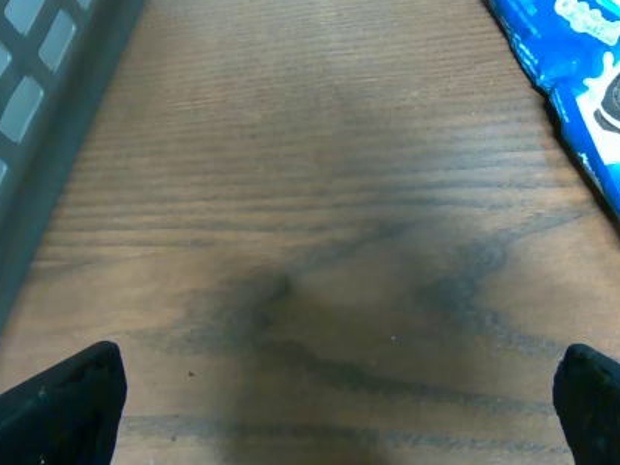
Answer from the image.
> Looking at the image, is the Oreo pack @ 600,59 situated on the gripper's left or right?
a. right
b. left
a.
